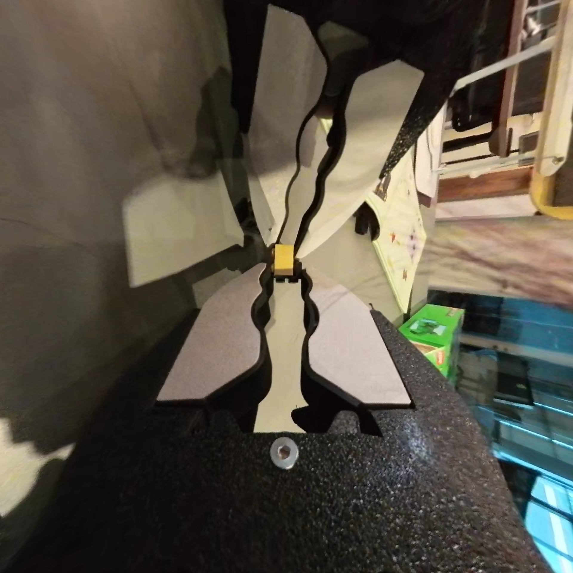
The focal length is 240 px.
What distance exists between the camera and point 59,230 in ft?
0.288

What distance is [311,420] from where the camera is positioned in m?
0.194

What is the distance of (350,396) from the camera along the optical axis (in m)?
0.064

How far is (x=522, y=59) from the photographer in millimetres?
365

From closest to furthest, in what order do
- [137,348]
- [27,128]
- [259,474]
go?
[259,474], [27,128], [137,348]

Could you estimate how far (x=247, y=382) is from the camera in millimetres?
68

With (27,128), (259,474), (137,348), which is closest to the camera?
(259,474)

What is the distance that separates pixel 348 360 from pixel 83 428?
0.366 ft

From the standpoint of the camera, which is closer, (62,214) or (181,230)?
(62,214)

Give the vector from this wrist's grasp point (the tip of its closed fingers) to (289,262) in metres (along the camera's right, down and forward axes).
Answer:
(0.002, -0.003, -0.017)

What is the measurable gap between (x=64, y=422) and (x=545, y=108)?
58.7cm

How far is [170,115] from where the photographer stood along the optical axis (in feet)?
0.366

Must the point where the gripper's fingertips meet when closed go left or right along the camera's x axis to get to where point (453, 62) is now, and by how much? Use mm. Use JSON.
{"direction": "right", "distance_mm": 66}

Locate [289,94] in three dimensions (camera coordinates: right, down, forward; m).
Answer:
(0.001, -0.077, 0.097)

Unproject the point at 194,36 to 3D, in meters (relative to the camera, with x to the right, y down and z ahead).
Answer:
(-0.044, -0.121, 0.116)

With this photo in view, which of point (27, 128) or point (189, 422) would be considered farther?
point (27, 128)

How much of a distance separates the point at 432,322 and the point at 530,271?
3.558m

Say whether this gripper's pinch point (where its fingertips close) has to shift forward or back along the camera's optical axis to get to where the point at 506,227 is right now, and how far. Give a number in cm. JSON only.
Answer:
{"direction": "forward", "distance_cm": 280.6}

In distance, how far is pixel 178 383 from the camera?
6.7cm

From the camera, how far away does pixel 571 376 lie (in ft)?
11.677

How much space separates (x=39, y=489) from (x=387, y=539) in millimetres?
126

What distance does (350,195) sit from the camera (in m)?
0.114

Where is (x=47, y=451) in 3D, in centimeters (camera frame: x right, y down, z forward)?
(-9.1, 6.3, 9.1)

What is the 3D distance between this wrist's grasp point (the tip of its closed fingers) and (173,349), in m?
0.081

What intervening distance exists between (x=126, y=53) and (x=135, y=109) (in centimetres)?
2.0

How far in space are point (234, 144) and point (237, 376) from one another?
0.130 metres

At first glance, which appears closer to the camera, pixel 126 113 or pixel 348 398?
pixel 348 398
